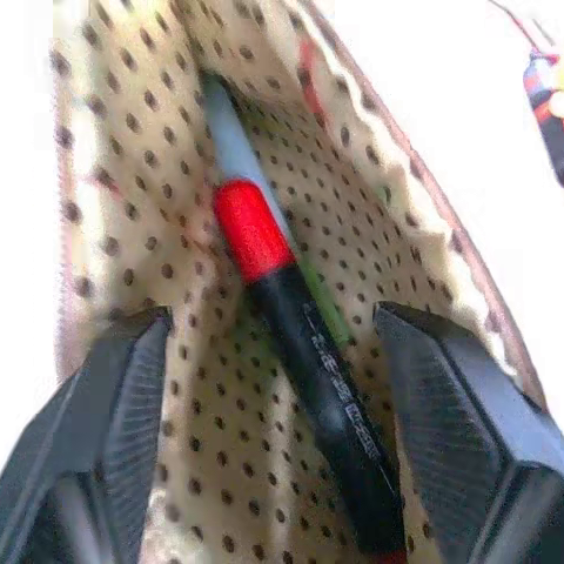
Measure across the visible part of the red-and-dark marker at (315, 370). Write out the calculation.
Real span ≈ 1.6 cm
Edge pixels: (292, 381), (342, 360)
Span in pixels = sqrt((342 - 292)^2 + (381 - 360)^2) = 54 px
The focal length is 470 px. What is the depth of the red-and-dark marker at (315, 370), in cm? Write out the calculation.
Depth = focal length * real span / span in pixels = 470 * 1.6 / 54 = 13.9 cm
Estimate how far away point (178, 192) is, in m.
0.121
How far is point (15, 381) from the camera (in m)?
0.127
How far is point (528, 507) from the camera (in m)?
0.059
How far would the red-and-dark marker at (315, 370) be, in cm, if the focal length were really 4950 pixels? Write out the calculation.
Depth = focal length * real span / span in pixels = 4950 * 1.6 / 54 = 146.7 cm
